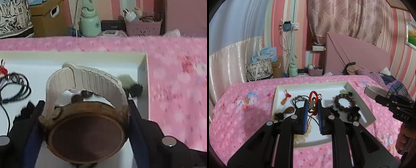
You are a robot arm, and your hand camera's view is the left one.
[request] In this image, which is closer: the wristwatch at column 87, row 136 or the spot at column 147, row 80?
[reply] wristwatch at column 87, row 136
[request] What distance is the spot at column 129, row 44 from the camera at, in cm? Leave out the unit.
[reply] 40
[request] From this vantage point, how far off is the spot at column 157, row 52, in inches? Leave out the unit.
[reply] 15
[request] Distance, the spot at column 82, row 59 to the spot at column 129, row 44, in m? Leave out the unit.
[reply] 0.11
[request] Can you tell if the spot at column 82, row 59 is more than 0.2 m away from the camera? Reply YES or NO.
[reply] YES.
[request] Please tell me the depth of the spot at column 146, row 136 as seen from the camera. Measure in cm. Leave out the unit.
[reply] 9
